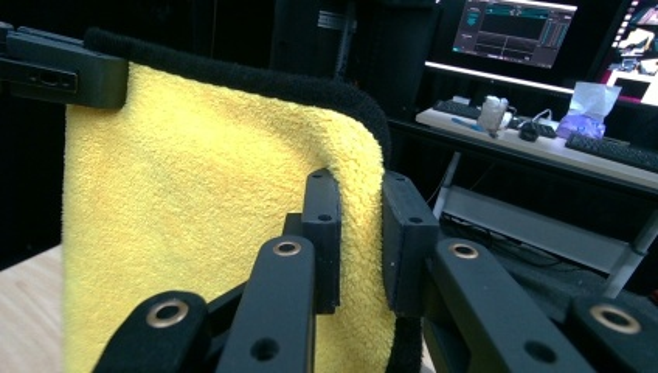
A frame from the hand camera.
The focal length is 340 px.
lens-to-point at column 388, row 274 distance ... 8.2 cm.
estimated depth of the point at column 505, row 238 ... 190.8 cm.
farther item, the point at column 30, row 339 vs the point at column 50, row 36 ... The point at column 30, row 339.
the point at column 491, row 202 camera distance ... 149.3 cm.
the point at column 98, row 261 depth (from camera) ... 15.1 cm.
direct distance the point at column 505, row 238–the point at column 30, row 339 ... 203.7 cm.
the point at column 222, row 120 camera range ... 12.6 cm.
